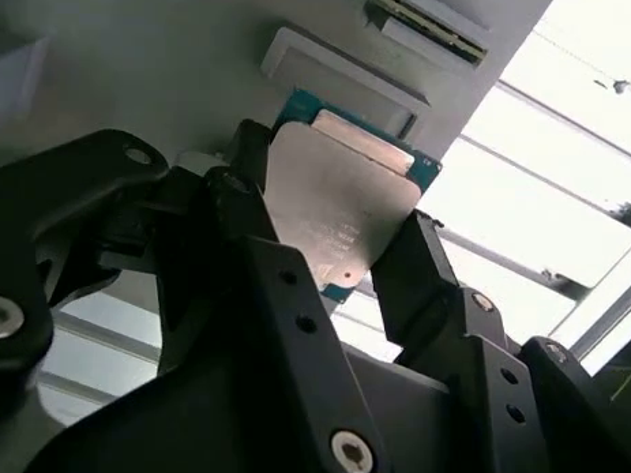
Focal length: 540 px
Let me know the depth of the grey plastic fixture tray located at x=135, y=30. about 17 cm
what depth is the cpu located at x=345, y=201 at about 14 cm
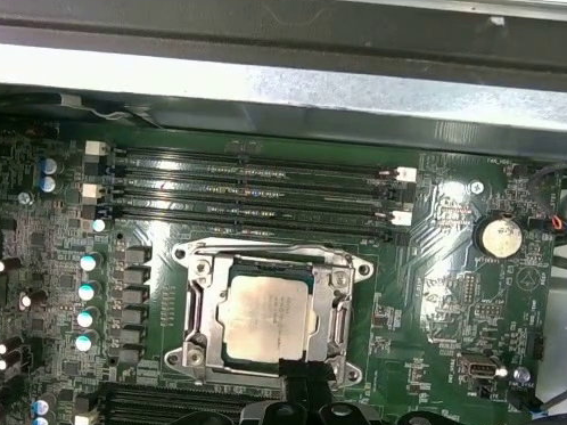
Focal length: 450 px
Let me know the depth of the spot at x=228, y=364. about 23 cm
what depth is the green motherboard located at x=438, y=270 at about 24 cm
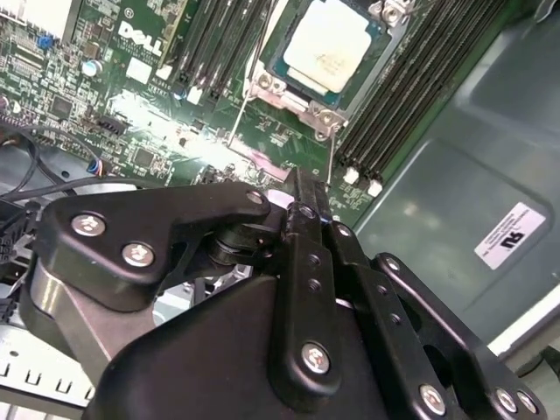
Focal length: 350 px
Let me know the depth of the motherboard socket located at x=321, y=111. about 23 cm
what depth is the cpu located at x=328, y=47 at about 21 cm
